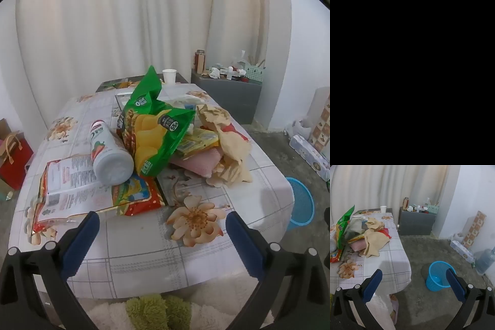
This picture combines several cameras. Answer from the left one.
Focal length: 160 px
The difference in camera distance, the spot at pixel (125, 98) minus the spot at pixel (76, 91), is -484 millimeters.
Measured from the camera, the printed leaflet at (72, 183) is 260 millimeters away.
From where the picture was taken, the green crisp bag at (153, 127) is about 206 millimeters away.
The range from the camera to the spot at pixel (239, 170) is 237 millimeters.
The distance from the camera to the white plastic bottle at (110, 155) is 216 millimeters.
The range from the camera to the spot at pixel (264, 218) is 218 millimeters.
